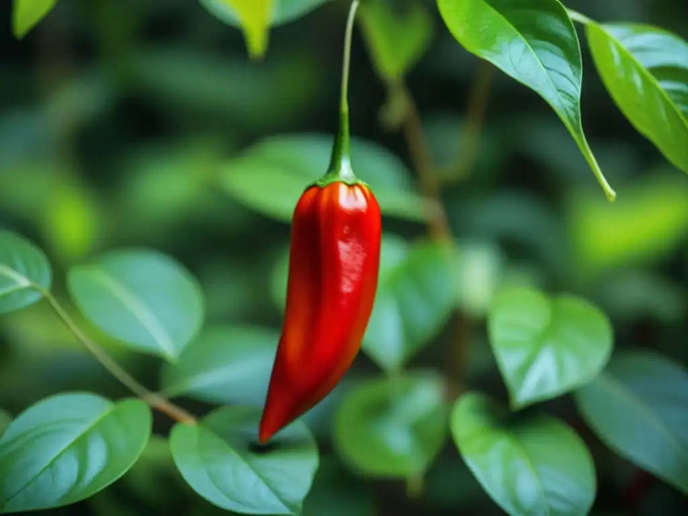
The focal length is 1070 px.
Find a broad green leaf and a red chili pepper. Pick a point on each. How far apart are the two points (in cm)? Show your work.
Broad green leaf: pixel (306, 166), depth ≈ 46.1 cm
Red chili pepper: pixel (324, 297), depth ≈ 33.1 cm
Difference in the image plane ≈ 5.3 cm
Depth difference = 46.1 − 33.1 = 13.0 cm
Straight-line distance = √(difference in the image plane² + depth difference²) = √(5.3² + 13.0²) = 14.0 cm
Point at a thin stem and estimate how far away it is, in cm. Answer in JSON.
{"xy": [424, 168], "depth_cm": 47.5}
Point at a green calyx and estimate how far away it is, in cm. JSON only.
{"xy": [340, 158], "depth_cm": 34.1}
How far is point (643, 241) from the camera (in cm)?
57.6
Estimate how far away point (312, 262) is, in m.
0.33
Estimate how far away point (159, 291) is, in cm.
39.9
